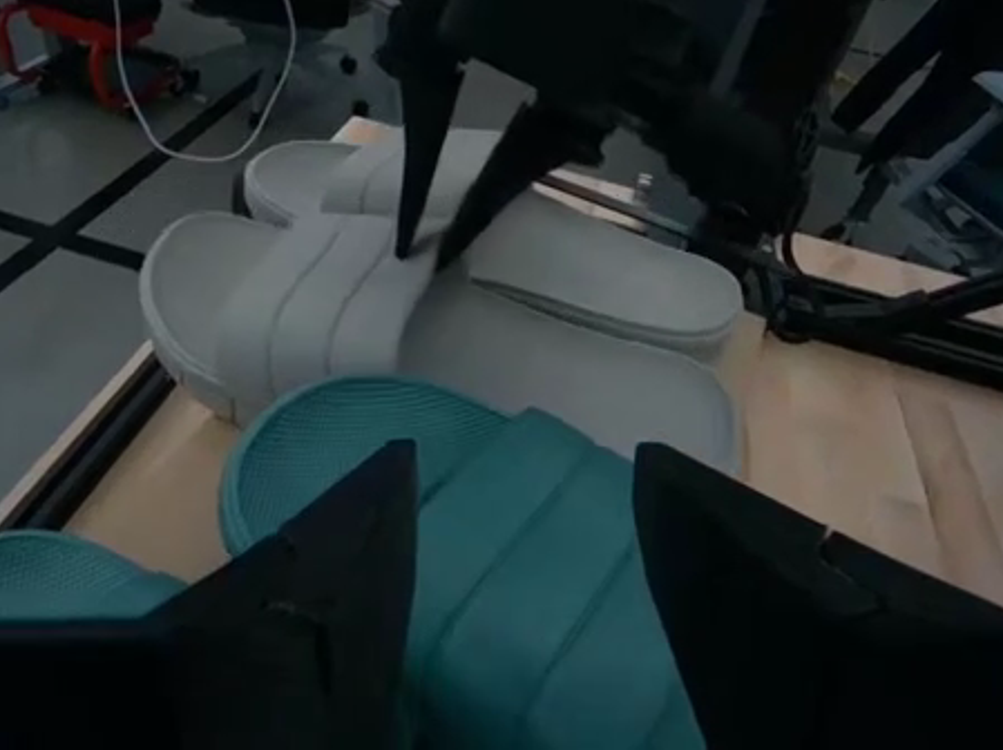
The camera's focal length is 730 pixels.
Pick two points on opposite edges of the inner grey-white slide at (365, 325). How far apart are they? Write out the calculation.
Physical size ≈ 24.2 cm
Endpoints: (143, 303), (689, 358)
Size in the image = √((689 − 143)² + (358 − 303)²) = 549 px
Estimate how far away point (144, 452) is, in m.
0.449
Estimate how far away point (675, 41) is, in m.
0.189
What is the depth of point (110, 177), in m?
2.123
